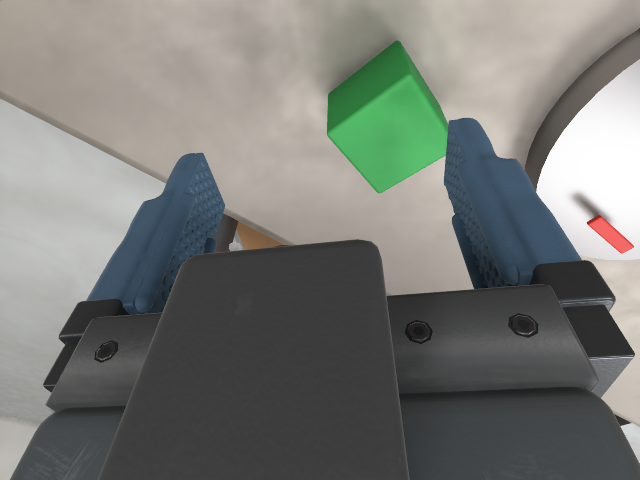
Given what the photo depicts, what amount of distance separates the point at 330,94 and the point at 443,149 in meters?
0.07

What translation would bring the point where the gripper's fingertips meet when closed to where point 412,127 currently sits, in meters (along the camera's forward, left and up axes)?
(0.016, -0.039, 0.021)

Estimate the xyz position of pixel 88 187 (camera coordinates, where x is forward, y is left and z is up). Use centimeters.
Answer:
(129.2, 78.6, 17.8)

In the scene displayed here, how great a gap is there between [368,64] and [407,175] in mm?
59

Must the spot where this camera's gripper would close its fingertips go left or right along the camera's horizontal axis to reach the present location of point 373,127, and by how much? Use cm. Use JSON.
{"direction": "right", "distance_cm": 2.2}

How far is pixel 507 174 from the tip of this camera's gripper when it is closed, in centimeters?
6.9

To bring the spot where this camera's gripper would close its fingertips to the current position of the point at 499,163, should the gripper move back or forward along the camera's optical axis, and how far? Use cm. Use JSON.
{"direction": "back", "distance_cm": 4.1}

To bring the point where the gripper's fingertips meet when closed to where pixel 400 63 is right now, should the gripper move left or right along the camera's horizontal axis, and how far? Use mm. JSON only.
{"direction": "right", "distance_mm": 33}

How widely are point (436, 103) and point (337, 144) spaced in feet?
0.19

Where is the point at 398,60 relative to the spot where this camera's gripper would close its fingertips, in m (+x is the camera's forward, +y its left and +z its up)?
(0.015, -0.033, 0.050)

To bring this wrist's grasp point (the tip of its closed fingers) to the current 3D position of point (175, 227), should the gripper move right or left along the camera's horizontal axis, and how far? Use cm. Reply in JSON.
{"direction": "left", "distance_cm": 4.8}

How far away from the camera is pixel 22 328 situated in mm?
1939

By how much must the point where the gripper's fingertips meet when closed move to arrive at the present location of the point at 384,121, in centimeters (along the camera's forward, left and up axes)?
(1.5, -2.6, 2.3)

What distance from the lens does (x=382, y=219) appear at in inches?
10.64

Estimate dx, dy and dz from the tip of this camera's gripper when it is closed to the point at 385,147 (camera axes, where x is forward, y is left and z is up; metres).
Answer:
(0.024, -0.028, 0.014)

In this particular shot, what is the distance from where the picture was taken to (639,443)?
2.83 meters

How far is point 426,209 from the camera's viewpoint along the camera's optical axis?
0.26 meters

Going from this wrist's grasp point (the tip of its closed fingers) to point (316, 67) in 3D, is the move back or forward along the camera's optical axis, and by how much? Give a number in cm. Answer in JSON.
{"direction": "forward", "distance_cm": 4.3}

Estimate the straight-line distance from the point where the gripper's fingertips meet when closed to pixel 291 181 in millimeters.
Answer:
97

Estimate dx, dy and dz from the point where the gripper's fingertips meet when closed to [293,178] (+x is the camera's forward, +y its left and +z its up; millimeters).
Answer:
(92, 20, 10)
